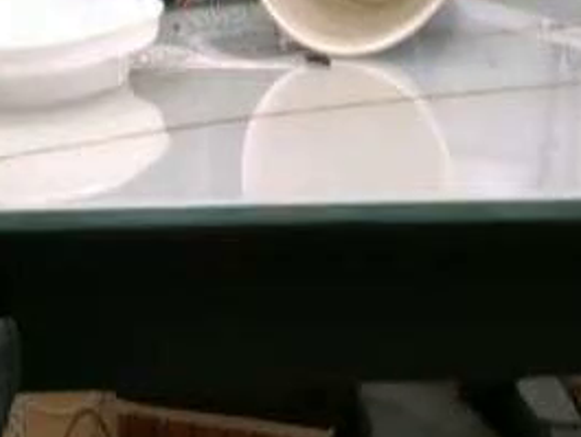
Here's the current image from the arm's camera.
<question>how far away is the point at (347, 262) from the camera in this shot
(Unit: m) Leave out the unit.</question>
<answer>0.180</answer>
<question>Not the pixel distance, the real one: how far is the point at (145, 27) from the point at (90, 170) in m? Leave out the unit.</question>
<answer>0.072</answer>
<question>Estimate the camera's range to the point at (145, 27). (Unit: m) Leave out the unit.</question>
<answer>0.254</answer>
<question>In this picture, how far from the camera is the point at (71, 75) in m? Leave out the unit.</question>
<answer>0.238</answer>
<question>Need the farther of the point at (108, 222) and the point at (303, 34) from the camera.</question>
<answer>point at (303, 34)</answer>
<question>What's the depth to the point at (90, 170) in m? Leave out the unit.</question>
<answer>0.193</answer>
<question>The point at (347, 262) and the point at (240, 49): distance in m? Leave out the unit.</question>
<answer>0.147</answer>
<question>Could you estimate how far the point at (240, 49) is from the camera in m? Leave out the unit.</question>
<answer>0.308</answer>
